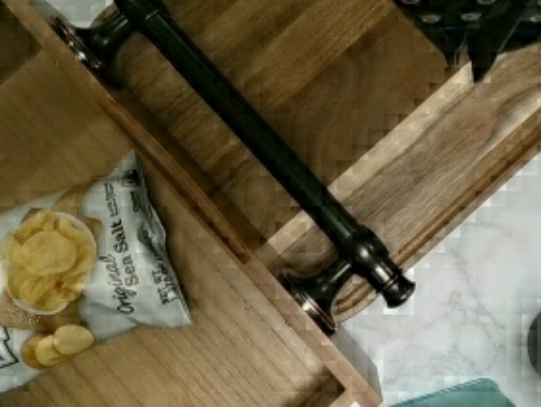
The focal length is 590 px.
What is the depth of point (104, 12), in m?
0.478
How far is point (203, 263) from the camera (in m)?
0.442
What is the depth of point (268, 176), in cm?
46.5
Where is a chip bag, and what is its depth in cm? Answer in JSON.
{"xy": [56, 276], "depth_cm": 39.5}
